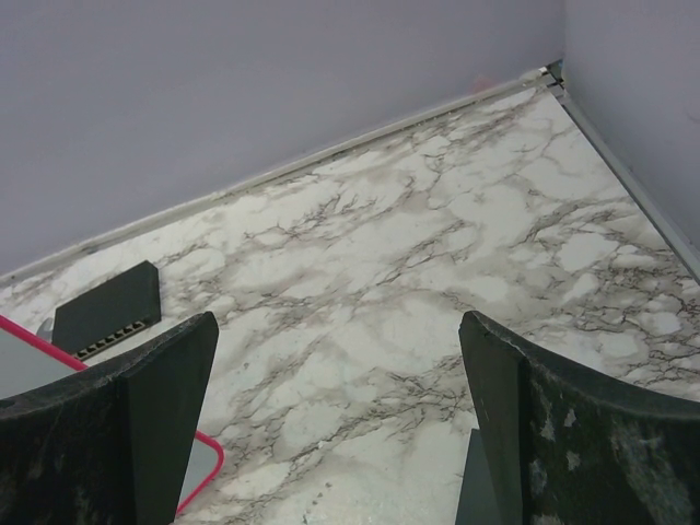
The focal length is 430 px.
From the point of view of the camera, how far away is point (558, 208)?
0.471m

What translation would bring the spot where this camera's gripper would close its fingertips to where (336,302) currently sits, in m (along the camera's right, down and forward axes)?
(-0.014, 0.023, 0.352)

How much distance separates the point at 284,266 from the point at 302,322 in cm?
9.1

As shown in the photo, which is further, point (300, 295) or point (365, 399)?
point (300, 295)

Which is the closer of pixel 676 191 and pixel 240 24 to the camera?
pixel 676 191

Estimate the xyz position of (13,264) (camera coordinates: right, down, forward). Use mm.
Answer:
(-618, -3, 771)

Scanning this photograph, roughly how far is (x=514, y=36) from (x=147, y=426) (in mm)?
648

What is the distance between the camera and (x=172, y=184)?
27.01 inches

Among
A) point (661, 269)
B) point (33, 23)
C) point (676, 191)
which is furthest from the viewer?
point (33, 23)

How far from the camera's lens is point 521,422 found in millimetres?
94

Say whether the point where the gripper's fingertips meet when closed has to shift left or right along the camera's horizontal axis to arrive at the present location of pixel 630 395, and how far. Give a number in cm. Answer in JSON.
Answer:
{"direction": "right", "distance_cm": 5.6}

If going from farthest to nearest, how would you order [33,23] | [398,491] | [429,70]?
[429,70] > [33,23] > [398,491]

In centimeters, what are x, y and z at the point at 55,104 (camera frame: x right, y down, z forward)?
(-39.0, -21.1, 55.4)

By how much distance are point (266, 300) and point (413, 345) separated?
20.1 cm

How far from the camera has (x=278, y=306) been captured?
52.4 cm

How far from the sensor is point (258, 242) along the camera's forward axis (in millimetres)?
599

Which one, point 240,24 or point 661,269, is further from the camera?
point 240,24

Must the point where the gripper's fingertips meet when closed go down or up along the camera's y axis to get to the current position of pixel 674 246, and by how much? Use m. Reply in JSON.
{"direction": "up", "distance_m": 0.038}

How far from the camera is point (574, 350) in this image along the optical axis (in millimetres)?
386

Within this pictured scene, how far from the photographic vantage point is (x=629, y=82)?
467 mm

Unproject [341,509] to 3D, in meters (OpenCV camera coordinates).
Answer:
(-0.010, 0.216, 0.378)

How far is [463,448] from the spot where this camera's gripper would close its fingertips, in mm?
283

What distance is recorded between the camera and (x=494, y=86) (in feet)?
2.030

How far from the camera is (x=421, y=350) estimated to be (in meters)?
0.434

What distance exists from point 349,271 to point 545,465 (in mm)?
439

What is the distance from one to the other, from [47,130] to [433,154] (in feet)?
1.737

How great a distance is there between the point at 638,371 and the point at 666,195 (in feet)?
0.679
